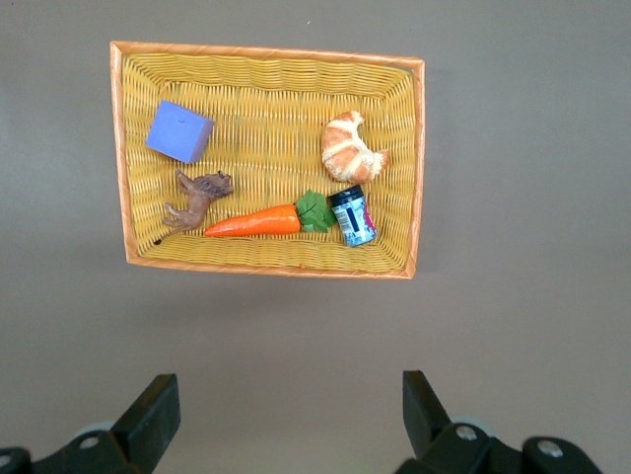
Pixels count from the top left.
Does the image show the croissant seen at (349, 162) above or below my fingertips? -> above
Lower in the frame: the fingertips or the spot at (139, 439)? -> the spot at (139, 439)
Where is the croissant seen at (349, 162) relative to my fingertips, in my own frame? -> right 56 millimeters, then up 120 millimeters, then forward 362 millimeters
